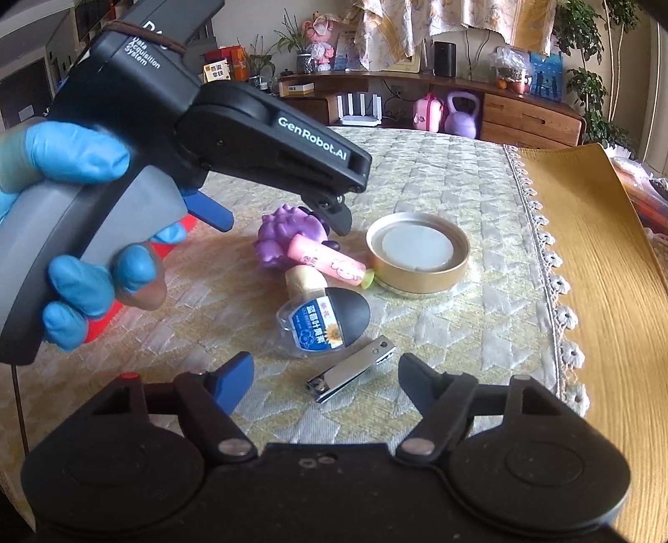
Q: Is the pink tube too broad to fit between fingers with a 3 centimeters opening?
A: no
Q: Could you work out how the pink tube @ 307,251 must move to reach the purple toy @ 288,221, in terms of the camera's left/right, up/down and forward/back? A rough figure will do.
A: left 1 centimeter, up 2 centimeters and forward 1 centimeter
